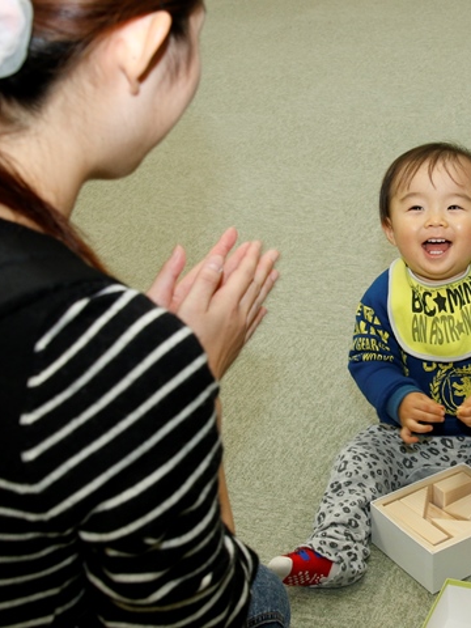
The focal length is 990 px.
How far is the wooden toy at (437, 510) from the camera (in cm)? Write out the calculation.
Edge pixels: (424, 516), (453, 517)
Actual span ≈ 4.5 cm
Span in the image = √((453 - 424)² + (517 - 516)²) = 29 px
Distance from the camera = focal length · actual span / span in the image = 990 · 4.5 / 29 = 153.6 cm
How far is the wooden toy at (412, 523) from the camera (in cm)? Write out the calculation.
Edge pixels: (387, 504), (441, 542)
Actual span ≈ 10.3 cm
Span in the image = √((441 - 387)² + (542 - 504)²) = 66 px
Distance from the camera = focal length · actual span / span in the image = 990 · 10.3 / 66 = 154.5 cm
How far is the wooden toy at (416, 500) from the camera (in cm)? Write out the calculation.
Edge pixels: (424, 486), (424, 517)
Actual span ≈ 4.9 cm
Span in the image = 517 - 486 = 31 px
Distance from the camera = focal length · actual span / span in the image = 990 · 4.9 / 31 = 156.5 cm
